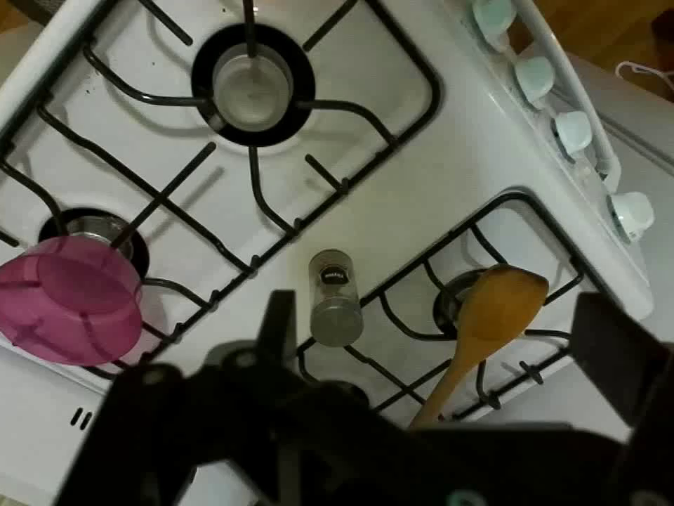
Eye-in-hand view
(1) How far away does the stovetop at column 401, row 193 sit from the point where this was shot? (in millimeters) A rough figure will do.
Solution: ~457 millimeters.
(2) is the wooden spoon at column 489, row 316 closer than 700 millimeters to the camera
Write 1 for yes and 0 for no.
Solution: 1
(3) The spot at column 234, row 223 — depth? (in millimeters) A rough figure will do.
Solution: ~471 millimeters.
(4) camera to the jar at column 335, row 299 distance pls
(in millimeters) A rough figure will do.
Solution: ~419 millimeters.
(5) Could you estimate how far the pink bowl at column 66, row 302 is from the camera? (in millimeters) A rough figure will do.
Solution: ~431 millimeters.
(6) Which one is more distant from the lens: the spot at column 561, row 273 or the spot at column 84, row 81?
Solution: The spot at column 561, row 273.
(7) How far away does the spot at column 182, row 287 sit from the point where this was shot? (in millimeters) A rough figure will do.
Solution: ~499 millimeters.
